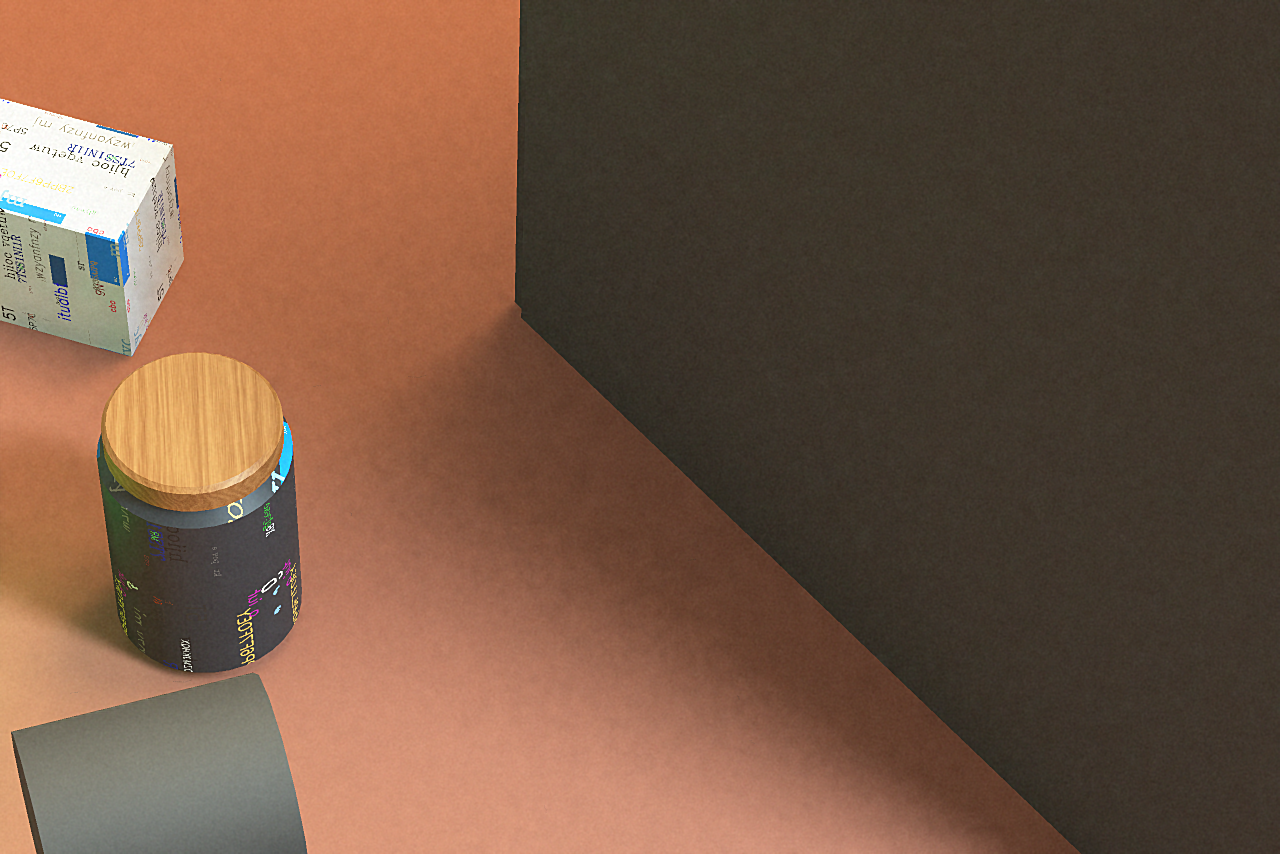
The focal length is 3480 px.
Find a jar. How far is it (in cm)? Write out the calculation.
Location: (200, 512)
Edge pixels: (106, 524), (295, 500)
Span in the image = √((295 − 106)² + (524 − 500)²) = 191 px
True span ≈ 7.5 cm
Depth = focal length × true span ÷ span in the image = 3480 × 7.5 ÷ 191 = 136.6 cm
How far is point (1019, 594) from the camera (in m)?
1.34
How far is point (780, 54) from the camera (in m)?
1.28
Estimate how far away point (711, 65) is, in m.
1.32
